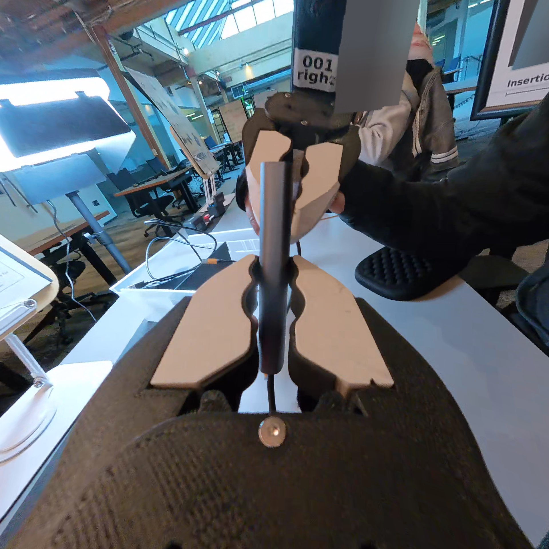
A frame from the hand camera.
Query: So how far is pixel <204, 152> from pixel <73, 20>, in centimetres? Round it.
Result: ~518 centimetres
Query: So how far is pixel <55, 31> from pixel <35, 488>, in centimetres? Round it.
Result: ~640 centimetres
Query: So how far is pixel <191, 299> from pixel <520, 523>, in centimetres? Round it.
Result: ~28 centimetres
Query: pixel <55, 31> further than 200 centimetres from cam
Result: yes
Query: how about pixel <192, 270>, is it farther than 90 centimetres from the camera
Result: no
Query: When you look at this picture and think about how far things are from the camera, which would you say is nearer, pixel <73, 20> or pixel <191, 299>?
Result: pixel <191, 299>
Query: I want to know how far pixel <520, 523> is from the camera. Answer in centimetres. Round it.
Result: ~17 centimetres
